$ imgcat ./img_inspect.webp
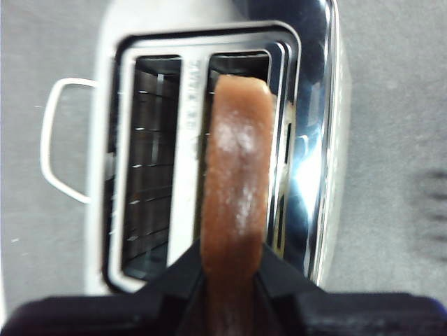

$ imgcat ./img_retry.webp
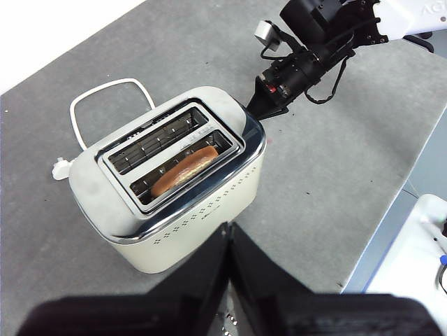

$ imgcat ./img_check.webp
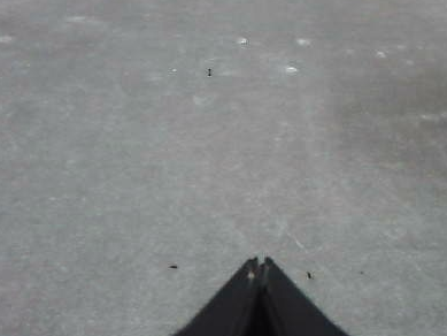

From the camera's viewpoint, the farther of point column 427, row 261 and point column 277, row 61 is point column 277, row 61.
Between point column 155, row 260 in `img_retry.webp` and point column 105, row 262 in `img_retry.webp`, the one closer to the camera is point column 155, row 260 in `img_retry.webp`.
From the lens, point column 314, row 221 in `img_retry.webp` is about 0.56 m away.
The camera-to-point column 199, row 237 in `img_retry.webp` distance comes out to 0.49 m.
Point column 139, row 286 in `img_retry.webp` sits 0.50 m from the camera.
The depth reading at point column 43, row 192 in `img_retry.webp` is 0.58 m.
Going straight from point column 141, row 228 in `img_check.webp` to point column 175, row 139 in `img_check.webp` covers 0.09 m.
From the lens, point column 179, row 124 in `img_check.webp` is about 0.39 m away.
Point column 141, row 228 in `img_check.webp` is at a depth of 0.30 m.
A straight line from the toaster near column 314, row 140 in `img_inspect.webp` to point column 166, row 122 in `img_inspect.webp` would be 0.12 m long.
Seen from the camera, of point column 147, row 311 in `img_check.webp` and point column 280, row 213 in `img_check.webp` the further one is point column 280, row 213 in `img_check.webp`.
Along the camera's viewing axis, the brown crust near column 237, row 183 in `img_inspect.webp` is 0.08 m out.
